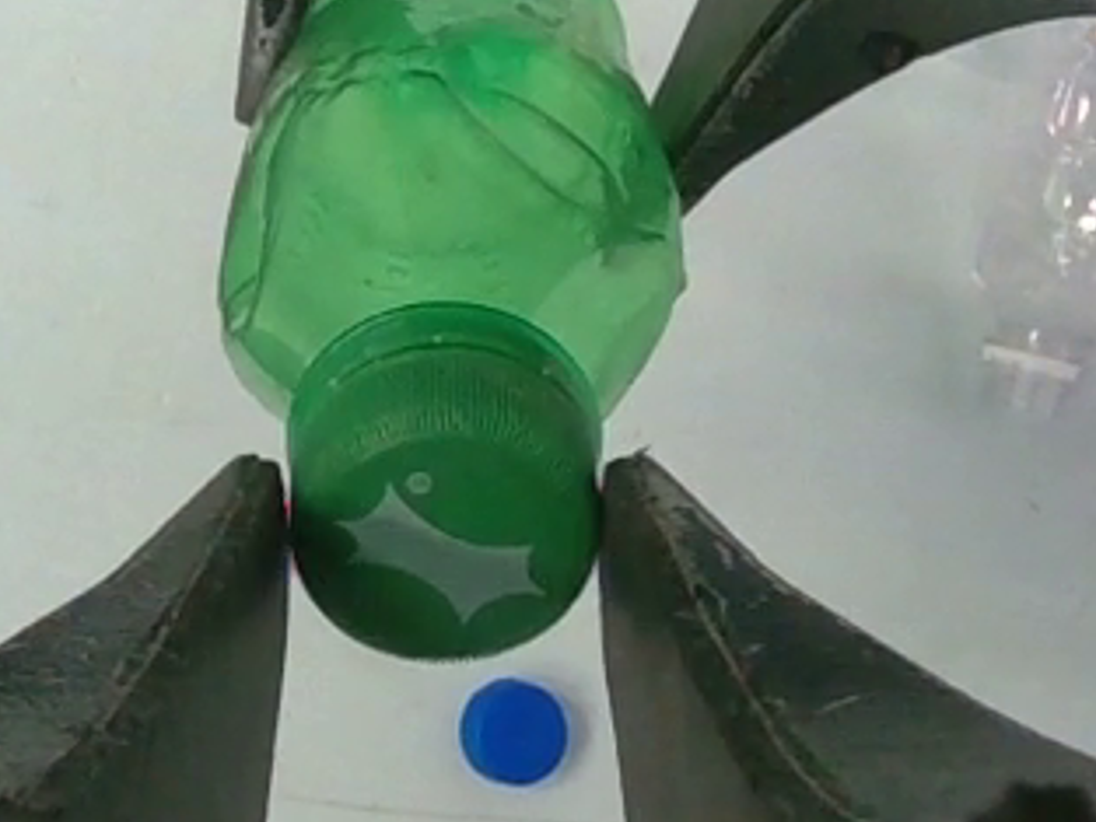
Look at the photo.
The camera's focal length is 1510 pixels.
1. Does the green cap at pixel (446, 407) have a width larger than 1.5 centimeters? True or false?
true
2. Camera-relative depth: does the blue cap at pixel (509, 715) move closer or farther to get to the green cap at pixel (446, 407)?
closer
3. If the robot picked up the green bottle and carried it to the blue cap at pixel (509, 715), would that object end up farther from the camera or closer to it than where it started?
farther
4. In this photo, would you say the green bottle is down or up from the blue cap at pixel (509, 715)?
up
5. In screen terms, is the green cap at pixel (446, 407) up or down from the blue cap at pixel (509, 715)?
up
